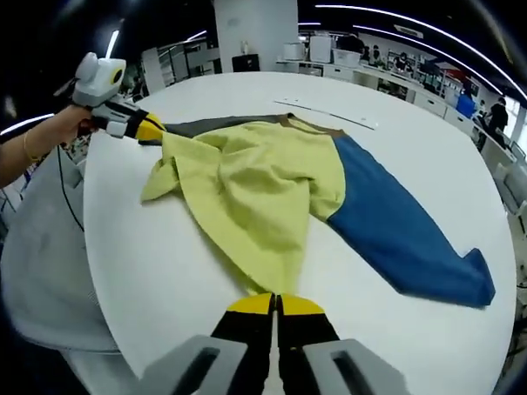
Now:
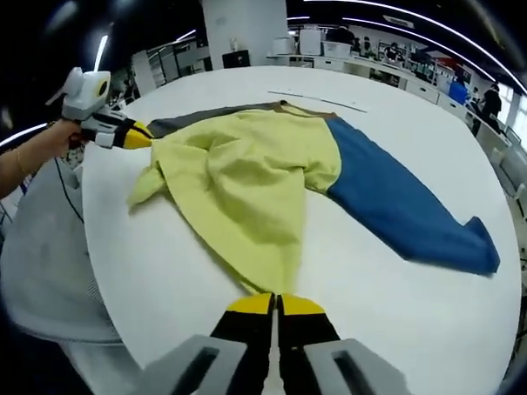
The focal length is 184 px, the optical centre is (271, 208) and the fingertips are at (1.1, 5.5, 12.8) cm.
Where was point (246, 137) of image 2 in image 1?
[255, 147]
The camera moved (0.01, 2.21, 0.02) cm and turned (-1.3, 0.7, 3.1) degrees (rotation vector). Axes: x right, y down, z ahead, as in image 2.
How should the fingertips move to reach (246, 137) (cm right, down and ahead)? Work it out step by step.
In image 1: (255, 147)
Lens distortion: too large to triangulate
Estimated depth ≈ 23.9 cm
Right of the camera ≈ -3.4 cm
Down from the camera ≈ -9.9 cm
Offset = (right, down, depth) - fingertips = (-3.4, -9.9, 23.9) - (1.1, 5.5, 12.8) = (-4.5, -15.4, 11.1) cm
Between the fingers? no
